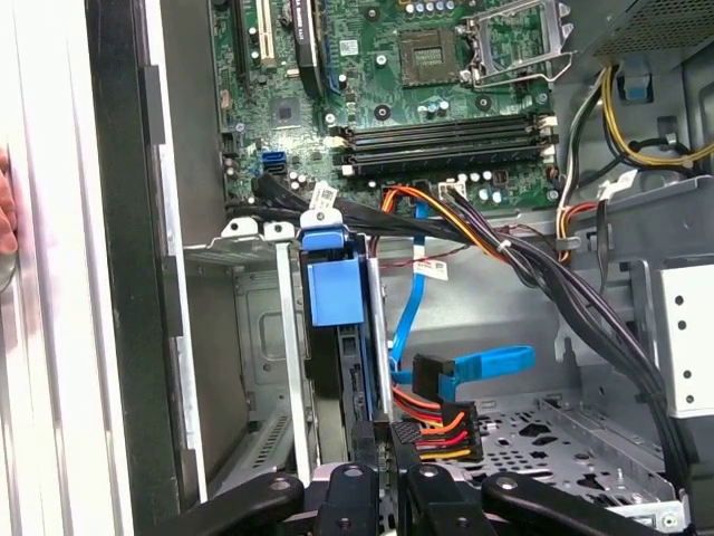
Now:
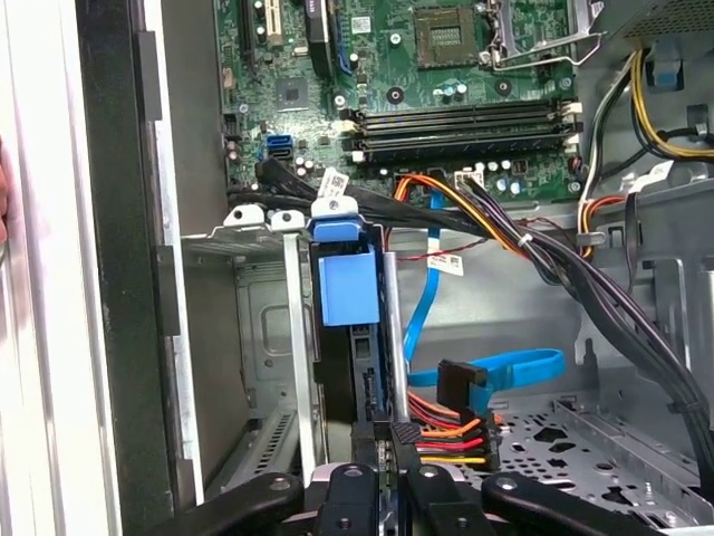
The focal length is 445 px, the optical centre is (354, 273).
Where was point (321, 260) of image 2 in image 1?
[310, 267]
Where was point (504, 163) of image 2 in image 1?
[486, 174]
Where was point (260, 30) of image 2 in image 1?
[254, 54]
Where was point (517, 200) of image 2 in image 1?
[499, 208]
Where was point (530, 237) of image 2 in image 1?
[508, 243]
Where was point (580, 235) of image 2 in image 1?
[559, 240]
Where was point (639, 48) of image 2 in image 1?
[609, 65]
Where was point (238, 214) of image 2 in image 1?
[234, 226]
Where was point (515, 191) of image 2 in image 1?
[497, 200]
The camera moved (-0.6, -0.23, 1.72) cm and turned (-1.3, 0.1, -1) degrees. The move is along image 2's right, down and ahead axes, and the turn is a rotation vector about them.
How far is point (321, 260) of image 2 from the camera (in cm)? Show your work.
Same point in image 1: (310, 267)
Lens distortion: small
Corrected for the turn = (310, 267) rotated by (1.3, -0.1, 1) degrees = (309, 256)
Shift in x = 309 - 321 = -12 px
Pixels from centre = 309 - 354 = -45 px
Depth = (focal length * move right - pixels from centre * move ahead) / shift = (445 * (-0.6) - (-45) * 1.72) / (-12) = (-267 - (-77.4)) / (-12) = -189.6 / (-12) = 15.8 cm
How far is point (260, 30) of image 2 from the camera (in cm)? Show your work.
Same point in image 1: (254, 54)
Lens distortion: small
Corrected for the turn = (254, 54) rotated by (1.3, -0.1, 1) degrees = (256, 39)
Shift in y = 39 - 30 = 9 px, too small to triangulate
Depth by eye: about 29.6 cm
